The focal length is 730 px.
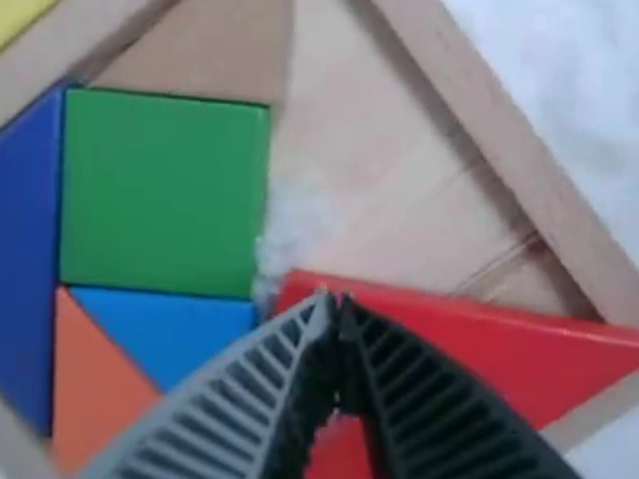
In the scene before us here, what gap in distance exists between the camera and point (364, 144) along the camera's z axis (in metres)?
0.131

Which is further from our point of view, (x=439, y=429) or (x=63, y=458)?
(x=63, y=458)

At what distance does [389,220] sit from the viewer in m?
0.134

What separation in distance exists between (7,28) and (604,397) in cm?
12.5

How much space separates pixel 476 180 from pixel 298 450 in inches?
2.19

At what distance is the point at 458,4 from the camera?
0.122 metres

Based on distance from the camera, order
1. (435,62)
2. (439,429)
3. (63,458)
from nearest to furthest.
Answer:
(439,429), (435,62), (63,458)

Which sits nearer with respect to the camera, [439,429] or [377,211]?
[439,429]

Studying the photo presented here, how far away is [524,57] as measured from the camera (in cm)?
12.2

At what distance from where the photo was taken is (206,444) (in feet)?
0.317

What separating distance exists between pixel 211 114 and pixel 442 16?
1.70 inches

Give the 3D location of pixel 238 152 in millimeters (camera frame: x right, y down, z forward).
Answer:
(-14, -15, 129)

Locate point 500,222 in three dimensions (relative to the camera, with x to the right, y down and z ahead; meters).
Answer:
(0.033, -0.003, 0.131)

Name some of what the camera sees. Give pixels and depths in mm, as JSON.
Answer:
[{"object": "square wooden tray", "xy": [484, 115], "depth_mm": 126}, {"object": "large red triangle", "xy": [549, 351], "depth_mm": 133}]

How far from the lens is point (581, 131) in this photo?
4.79 inches

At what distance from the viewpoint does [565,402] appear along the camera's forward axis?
13.7cm

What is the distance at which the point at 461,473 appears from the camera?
0.309 feet

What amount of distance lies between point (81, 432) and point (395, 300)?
0.214 ft
